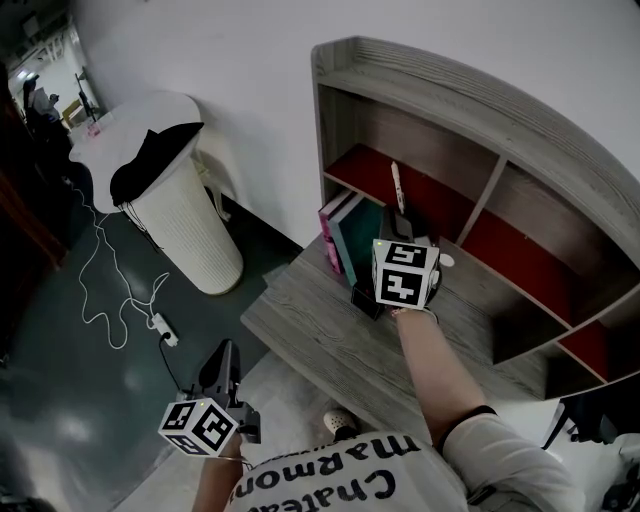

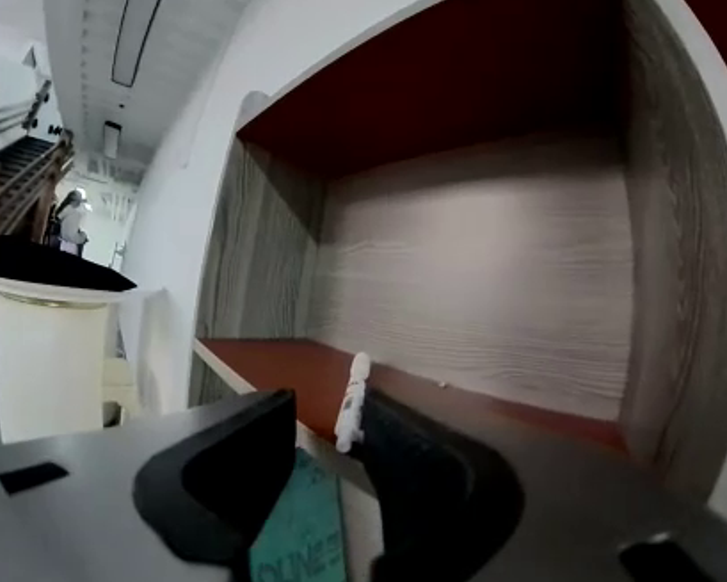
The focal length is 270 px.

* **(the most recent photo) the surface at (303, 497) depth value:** 0.22 meters
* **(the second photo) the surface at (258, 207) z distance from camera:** 0.25 meters
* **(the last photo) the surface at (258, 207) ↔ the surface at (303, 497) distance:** 0.29 meters
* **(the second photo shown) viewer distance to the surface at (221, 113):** 0.77 meters
